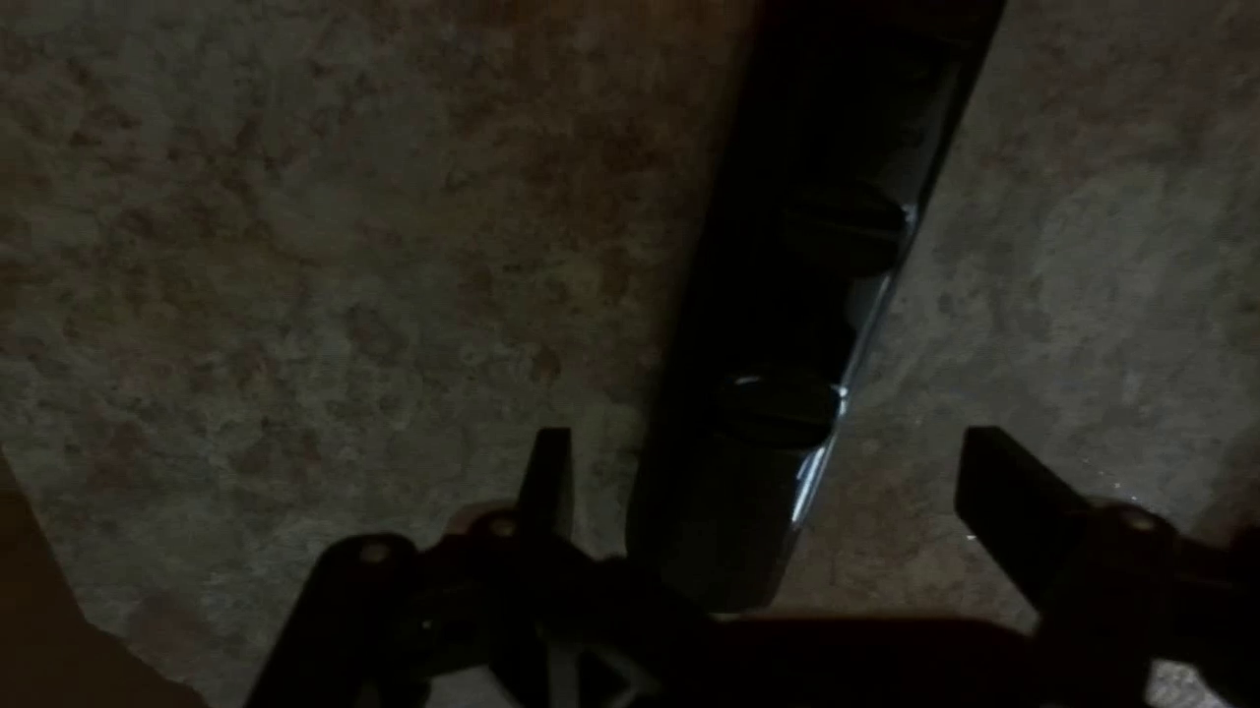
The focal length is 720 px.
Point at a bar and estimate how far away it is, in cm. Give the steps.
Location: (779, 305)
Edge pixels: (699, 246), (880, 315)
Apparent size = √((880 - 699)² + (315 - 246)²) = 194 px
True size ≈ 4.4 cm
Distance = focal length · true size / apparent size = 720 · 4.4 / 194 = 16.3 cm
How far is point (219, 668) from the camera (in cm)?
21.2
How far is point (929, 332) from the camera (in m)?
0.20
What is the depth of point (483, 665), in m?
0.12
